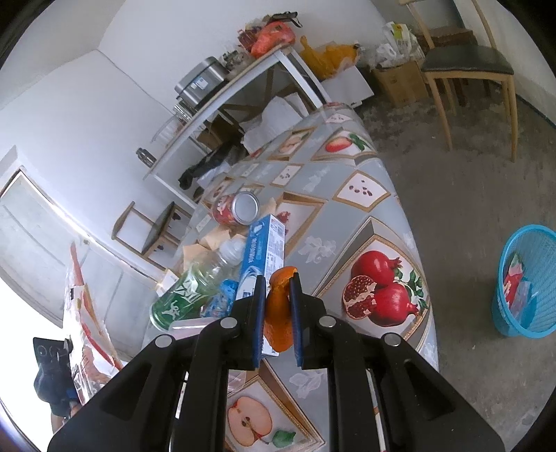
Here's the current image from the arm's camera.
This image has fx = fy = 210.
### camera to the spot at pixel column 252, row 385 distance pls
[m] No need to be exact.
0.20 m

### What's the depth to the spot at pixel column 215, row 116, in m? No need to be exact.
1.88 m

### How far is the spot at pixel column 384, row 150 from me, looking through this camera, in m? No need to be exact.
0.98 m

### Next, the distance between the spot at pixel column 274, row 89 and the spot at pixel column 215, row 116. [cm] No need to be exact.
67 cm

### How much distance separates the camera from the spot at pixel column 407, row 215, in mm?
702 mm

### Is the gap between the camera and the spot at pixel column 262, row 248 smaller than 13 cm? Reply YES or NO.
NO

